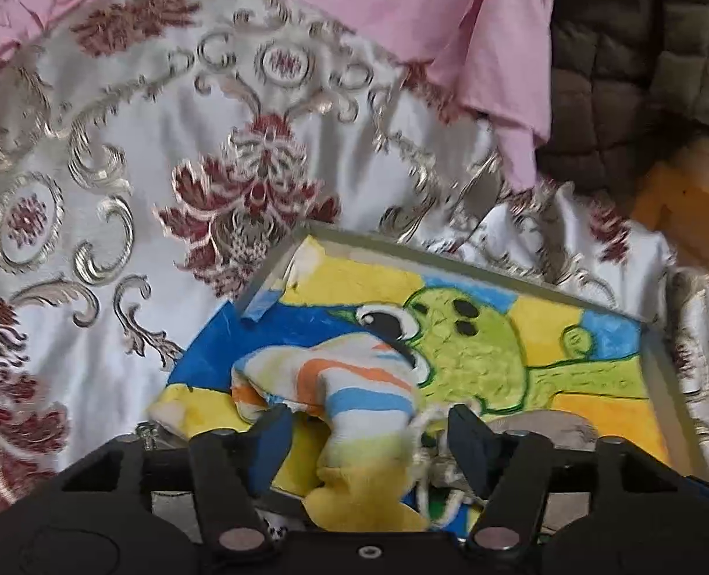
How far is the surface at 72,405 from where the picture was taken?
215 mm

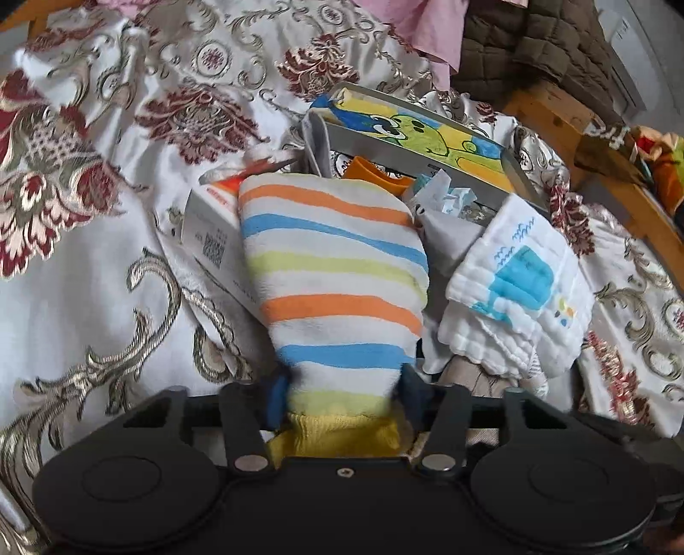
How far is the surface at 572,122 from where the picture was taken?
527 mm

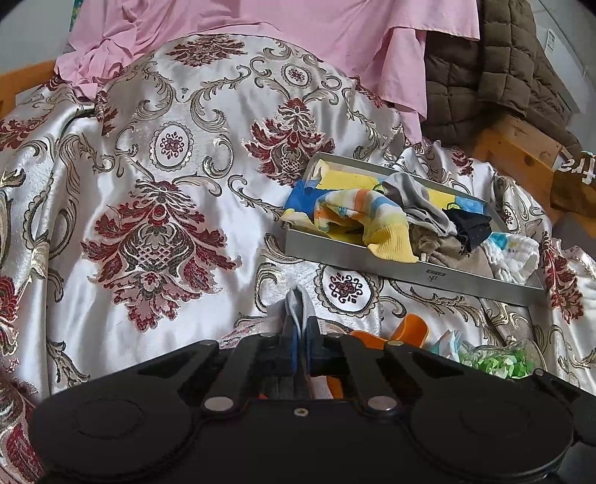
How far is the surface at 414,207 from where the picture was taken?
296 mm

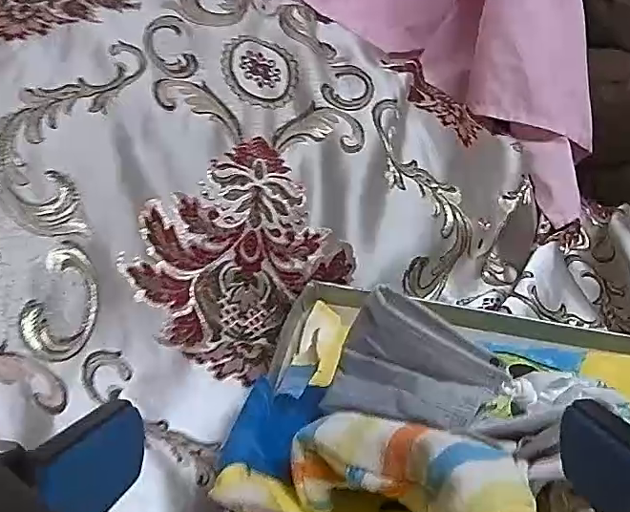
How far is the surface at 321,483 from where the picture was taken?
315 mm

